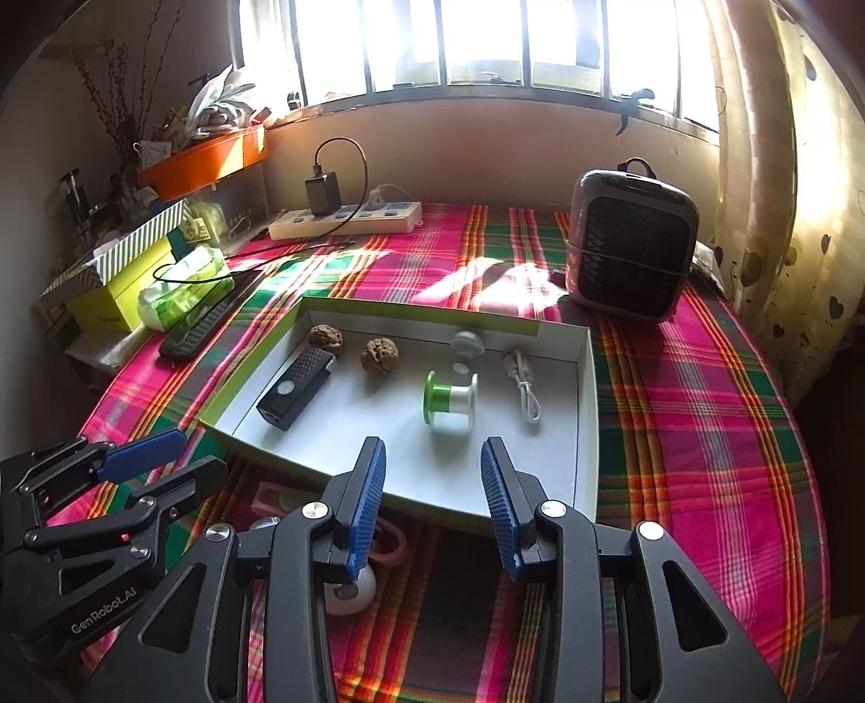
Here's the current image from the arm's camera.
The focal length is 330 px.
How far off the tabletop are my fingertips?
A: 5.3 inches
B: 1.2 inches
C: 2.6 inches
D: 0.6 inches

C

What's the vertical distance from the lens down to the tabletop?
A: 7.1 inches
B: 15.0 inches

A

